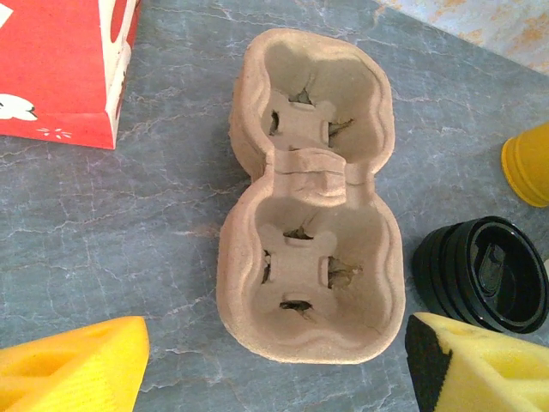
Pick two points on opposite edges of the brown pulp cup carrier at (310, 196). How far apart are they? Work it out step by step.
Real size ≈ 20.8 cm
Edges: (310, 33), (310, 362)
Size in the image = 362 - 33 = 329 px
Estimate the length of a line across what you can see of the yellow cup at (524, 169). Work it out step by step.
Real size ≈ 8.1 cm
Edges: (524, 131), (524, 201)
Size in the image = 201 - 131 = 70 px
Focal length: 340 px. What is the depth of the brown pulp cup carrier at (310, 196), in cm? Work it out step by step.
Depth = focal length · real size / size in the image = 340 · 20.8 / 329 = 21.5 cm
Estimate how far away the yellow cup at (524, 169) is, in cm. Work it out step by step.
Depth = focal length · real size / size in the image = 340 · 8.1 / 70 = 39.3 cm
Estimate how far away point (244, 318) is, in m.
0.169
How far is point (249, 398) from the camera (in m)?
0.230
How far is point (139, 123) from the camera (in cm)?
25.7
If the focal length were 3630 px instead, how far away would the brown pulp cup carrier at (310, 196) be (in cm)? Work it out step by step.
Depth = focal length · real size / size in the image = 3630 · 20.8 / 329 = 229.5 cm
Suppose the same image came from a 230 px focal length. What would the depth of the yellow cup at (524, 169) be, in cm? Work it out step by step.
Depth = focal length · real size / size in the image = 230 · 8.1 / 70 = 26.6 cm
